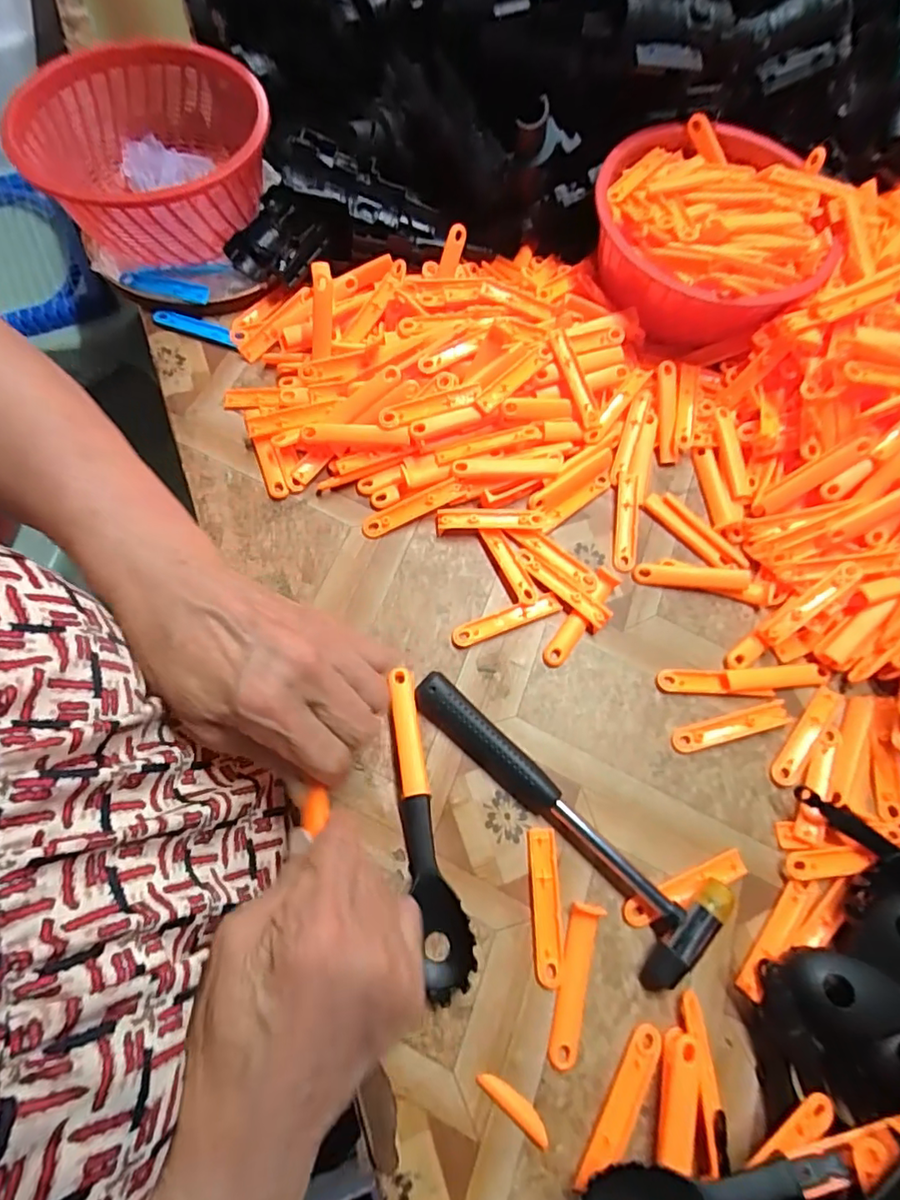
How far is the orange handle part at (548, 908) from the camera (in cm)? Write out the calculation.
Edges: (542, 827), (551, 990)
Actual span ~ 9.0 cm
Span in the image = sqrt((551 - 542)**2 + (990 - 827)**2) = 163 px
Focal length ~ 550 px
Distance from the camera = focal length * actual span / span in the image = 550 * 9.0 / 163 = 30.4 cm
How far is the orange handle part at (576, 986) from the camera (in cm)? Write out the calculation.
Edges: (589, 904), (557, 1071)
Actual span ~ 8.9 cm
Span in the image = sqrt((589 - 557)**2 + (1071 - 904)**2) = 170 px
Distance from the camera = focal length * actual span / span in the image = 550 * 8.9 / 170 = 28.8 cm
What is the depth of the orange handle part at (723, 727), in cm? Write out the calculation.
Edges: (671, 746), (787, 711)
Actual span ~ 7.6 cm
Span in the image = sqrt((787 - 671)**2 + (746 - 711)**2) = 121 px
Distance from the camera = focal length * actual span / span in the image = 550 * 7.6 / 121 = 34.5 cm
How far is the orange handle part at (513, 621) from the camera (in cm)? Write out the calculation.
Edges: (451, 641), (558, 601)
Actual span ~ 7.5 cm
Span in the image = sqrt((558 - 451)**2 + (641 - 601)**2) = 114 px
Distance from the camera = focal length * actual span / span in the image = 550 * 7.5 / 114 = 36.2 cm
